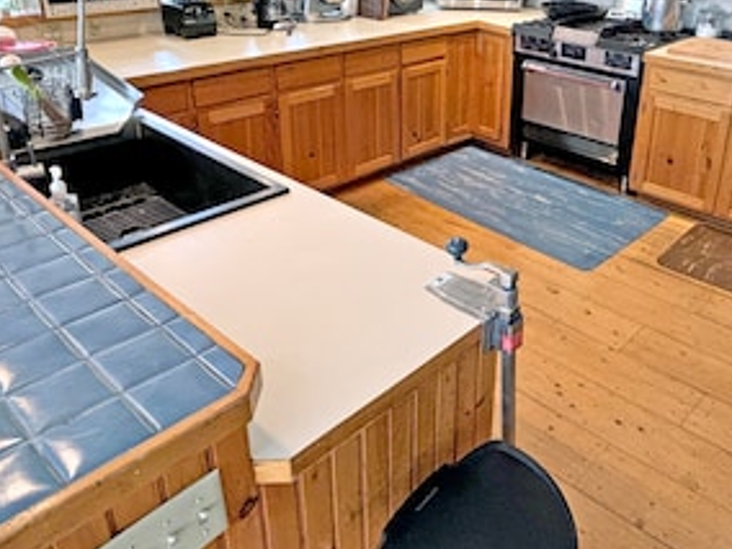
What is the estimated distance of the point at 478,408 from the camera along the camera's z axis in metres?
1.39

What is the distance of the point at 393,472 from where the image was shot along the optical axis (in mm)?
1260

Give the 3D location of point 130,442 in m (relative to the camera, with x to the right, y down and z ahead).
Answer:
(-0.24, 0.17, 0.82)

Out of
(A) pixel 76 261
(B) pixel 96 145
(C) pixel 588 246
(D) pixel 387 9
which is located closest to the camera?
(A) pixel 76 261

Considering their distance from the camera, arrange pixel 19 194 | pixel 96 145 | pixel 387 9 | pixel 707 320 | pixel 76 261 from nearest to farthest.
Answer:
pixel 76 261 → pixel 19 194 → pixel 96 145 → pixel 707 320 → pixel 387 9

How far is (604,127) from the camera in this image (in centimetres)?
346

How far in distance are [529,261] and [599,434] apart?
107 centimetres

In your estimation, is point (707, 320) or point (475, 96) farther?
point (475, 96)

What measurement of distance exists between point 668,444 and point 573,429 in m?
0.31

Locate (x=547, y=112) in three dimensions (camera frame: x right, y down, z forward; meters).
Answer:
(1.09, -0.97, 3.70)

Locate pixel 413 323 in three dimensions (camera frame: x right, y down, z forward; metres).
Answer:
(0.10, 0.08, 1.20)

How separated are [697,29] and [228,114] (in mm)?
2632

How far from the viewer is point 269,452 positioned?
98 cm

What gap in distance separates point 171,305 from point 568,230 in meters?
2.63

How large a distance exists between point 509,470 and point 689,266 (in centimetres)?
218

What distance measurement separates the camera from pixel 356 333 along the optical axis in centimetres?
120

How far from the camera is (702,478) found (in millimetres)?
1995

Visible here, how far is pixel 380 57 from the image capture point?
3.53 m

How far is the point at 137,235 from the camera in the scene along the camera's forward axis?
1504 mm

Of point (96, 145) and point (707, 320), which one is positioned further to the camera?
point (707, 320)

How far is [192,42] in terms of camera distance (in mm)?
3330

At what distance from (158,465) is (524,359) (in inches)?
74.1
